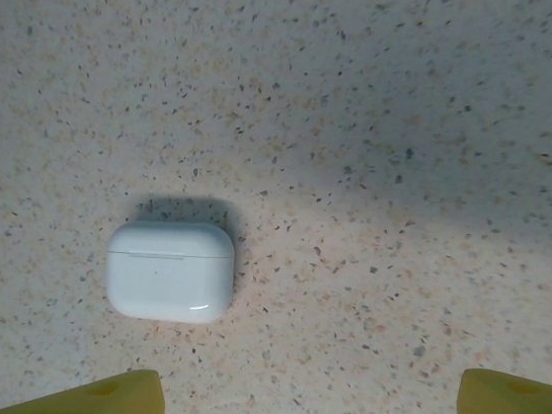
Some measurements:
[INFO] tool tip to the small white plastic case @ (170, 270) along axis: 0.077 metres
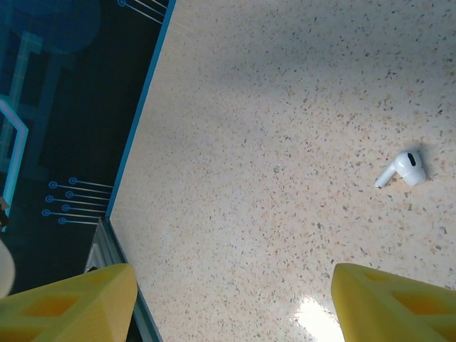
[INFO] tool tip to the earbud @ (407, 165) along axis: 0.090 metres
